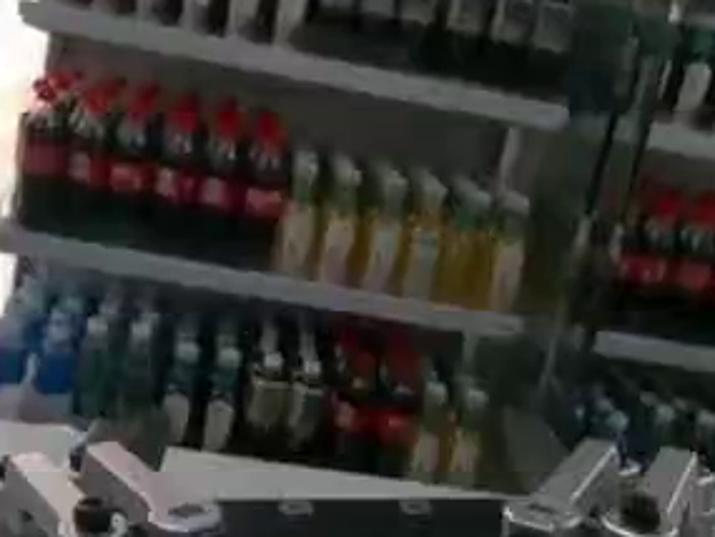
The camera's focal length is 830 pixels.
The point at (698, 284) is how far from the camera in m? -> 1.47 metres
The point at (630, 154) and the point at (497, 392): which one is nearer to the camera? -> The point at (630, 154)
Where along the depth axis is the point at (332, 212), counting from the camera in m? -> 1.35 metres
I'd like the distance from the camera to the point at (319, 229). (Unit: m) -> 1.36 metres
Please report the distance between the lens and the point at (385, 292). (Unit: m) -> 1.39 metres
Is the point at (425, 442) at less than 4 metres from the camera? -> Yes
